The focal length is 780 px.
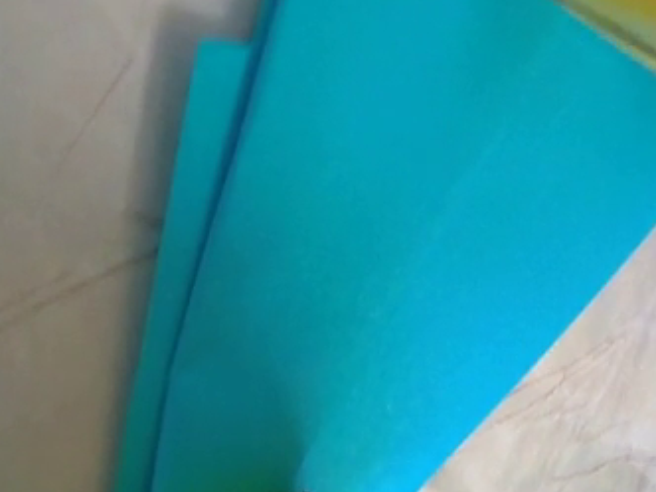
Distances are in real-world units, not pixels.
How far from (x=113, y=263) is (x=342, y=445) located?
43mm

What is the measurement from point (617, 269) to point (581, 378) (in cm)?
2.0

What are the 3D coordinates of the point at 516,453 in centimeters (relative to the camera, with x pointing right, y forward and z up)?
(3.1, 12.8, -3.4)

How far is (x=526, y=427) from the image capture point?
12.7 centimetres

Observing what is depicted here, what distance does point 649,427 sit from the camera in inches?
6.34

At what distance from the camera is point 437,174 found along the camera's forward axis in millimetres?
92

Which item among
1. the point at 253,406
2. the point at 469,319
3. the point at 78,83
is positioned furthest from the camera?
the point at 469,319

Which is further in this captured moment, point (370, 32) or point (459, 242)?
point (459, 242)

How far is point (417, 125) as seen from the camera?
8.7 centimetres

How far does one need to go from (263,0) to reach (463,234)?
0.04 meters

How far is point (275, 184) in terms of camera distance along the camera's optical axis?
7.7 cm

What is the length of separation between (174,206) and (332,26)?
23 mm

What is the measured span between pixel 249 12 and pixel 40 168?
0.02m

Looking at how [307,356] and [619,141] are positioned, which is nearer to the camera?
[307,356]

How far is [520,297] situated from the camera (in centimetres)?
11.2

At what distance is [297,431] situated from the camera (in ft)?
0.30

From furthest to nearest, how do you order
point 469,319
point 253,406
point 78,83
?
point 469,319 → point 253,406 → point 78,83

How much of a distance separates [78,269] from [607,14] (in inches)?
2.18

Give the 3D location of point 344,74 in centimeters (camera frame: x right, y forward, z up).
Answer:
(0.2, 7.8, 1.7)

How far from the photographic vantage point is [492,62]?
91 millimetres

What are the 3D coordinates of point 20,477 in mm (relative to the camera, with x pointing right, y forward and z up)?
(-28, 70, -21)

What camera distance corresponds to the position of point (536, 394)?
125 millimetres

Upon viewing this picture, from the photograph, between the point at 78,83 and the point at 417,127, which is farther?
the point at 417,127
